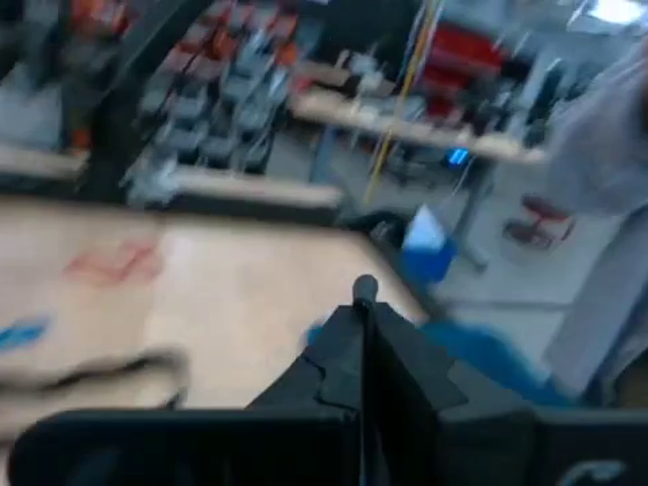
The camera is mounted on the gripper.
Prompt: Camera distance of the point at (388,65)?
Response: Around 2.66 meters

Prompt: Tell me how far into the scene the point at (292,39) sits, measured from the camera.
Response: Around 1.91 meters

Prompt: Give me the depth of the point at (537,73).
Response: Around 2.94 meters

